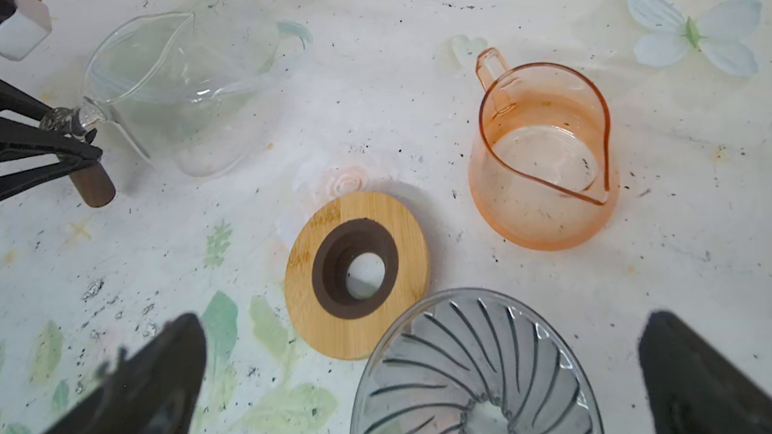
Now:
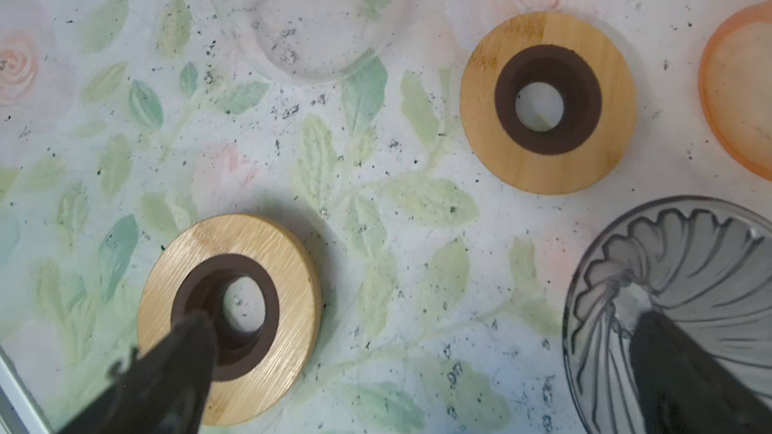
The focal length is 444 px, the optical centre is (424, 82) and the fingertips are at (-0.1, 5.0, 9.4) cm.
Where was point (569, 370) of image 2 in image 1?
out of view
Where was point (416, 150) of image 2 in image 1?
[272, 367]
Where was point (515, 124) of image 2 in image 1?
[346, 300]
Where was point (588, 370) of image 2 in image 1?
out of view
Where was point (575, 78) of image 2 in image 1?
[375, 239]
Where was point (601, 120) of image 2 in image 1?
[400, 264]
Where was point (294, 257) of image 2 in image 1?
out of view
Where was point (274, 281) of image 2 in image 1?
out of view
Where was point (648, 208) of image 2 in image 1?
[398, 324]
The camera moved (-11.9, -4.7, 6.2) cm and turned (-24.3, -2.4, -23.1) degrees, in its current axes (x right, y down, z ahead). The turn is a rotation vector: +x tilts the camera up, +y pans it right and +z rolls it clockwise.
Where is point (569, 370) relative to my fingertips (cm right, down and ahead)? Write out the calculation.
Match in image 1: out of view, so can't triangulate
Estimated depth ≈ 17.5 cm
Right of the camera ≈ 5.7 cm
Down from the camera ≈ 10.6 cm
From the fingertips = (right, down, depth) - fingertips = (5.7, 10.6, 17.5) - (-0.1, 5.0, 9.4) = (5.8, 5.6, 8.1) cm
Between the fingers? no
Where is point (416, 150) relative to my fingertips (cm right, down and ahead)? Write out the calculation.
Match in image 1: (272, 367)
Lens distortion: small
With the camera's turn undone = (272, 367) rotated by (24.3, 2.4, 23.1) degrees = (259, 86)
Shift in x = 259 - 416 = -157 px
Pixels from centre = 259 - 424 = -165 px
Depth = (focal length × move right - pixels from centre × move ahead) / shift = (444 × (-11.9) - (-165) × 6.2) / (-157) = (-5283.6 - (-1023)) / (-157) = -4260.6 / (-157) = 27.1 cm
Right of the camera ≈ -0.5 cm
Down from the camera ≈ 3.9 cm
From the fingertips = (right, down, depth) - fingertips = (-0.5, 3.9, 27.1) - (-0.1, 5.0, 9.4) = (-0.4, -1.1, 17.7) cm
Between the fingers? no
